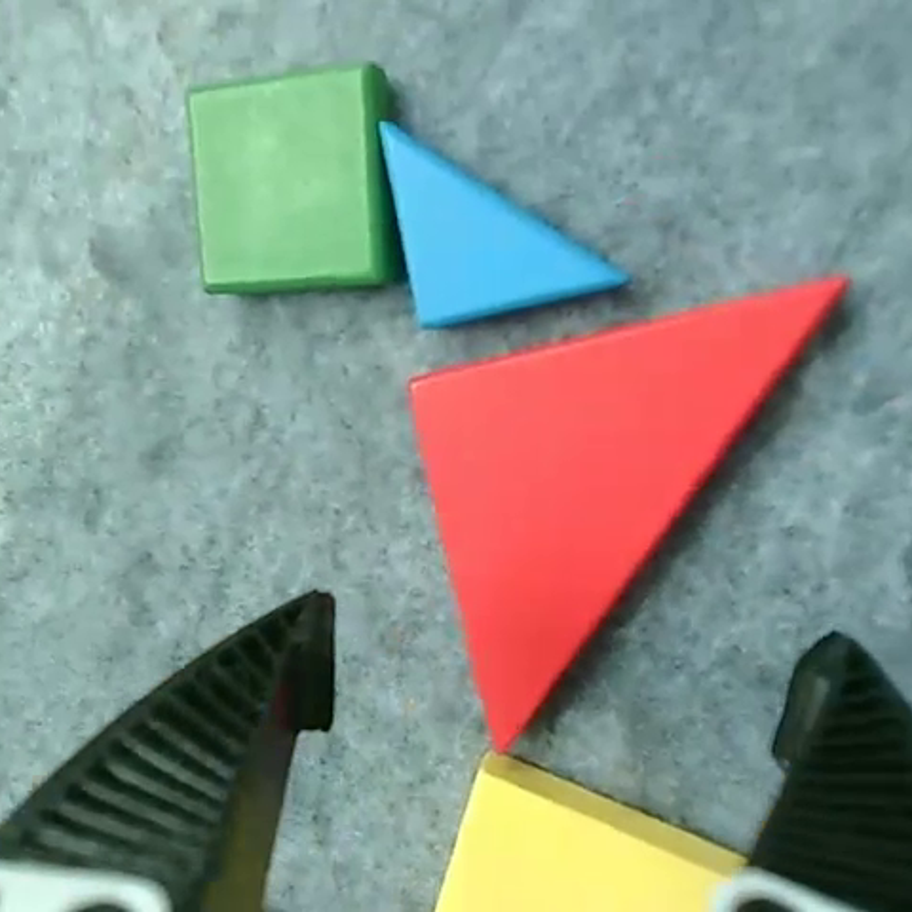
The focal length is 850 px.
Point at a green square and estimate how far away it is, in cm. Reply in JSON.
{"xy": [287, 181], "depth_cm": 15.0}
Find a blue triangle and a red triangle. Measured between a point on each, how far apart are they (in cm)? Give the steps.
Blue triangle: pixel (472, 236), depth ~ 13.8 cm
Red triangle: pixel (586, 466), depth ~ 13.6 cm
Difference across the image ~ 4.1 cm
Depth difference = 13.8 - 13.6 = 0.2 cm
Total distance = sqrt(difference across the image**2 + depth difference**2) = sqrt(4.1**2 + 0.2**2) = 4.1 cm
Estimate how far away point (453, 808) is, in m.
0.17
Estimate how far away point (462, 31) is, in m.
0.14
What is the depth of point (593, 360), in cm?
13.4
